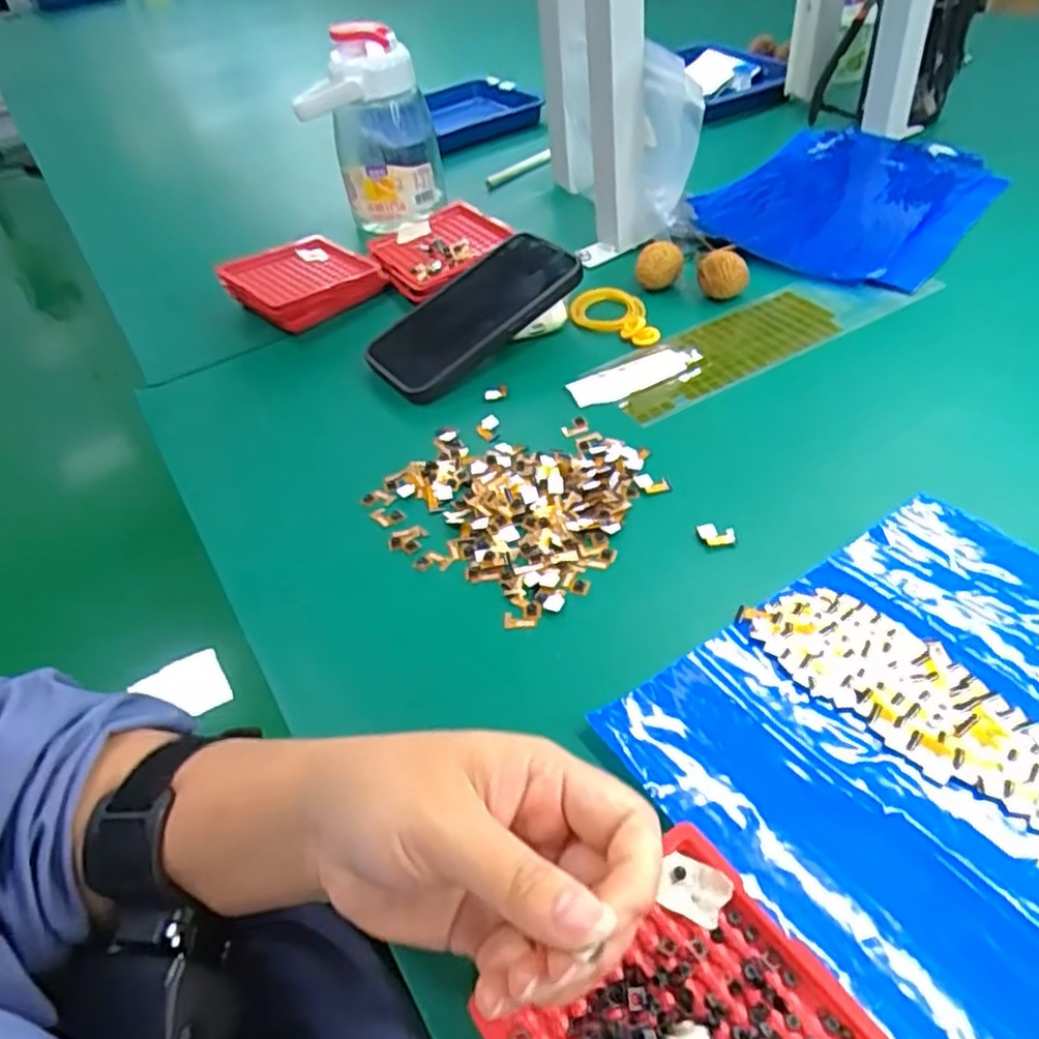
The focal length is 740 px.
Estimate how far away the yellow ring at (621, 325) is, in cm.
55.5
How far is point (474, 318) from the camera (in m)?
0.523
